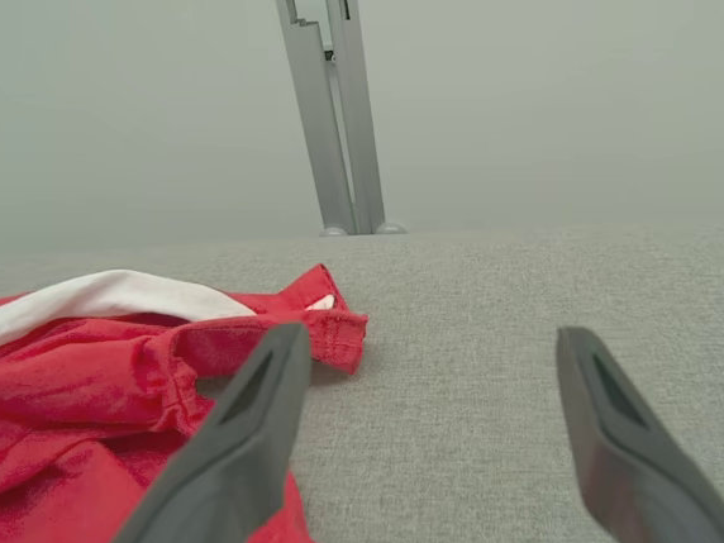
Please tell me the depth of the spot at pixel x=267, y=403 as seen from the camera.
Maybe 0.088 meters.
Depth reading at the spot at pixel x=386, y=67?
It's about 0.655 meters away.
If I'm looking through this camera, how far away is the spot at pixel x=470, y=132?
Somewhere near 0.674 meters.
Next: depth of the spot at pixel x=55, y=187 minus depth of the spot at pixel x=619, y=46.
Looks like 0.175 meters.
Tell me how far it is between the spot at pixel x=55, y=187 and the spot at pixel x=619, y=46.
~0.662 meters
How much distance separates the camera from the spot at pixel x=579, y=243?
0.380 meters from the camera.
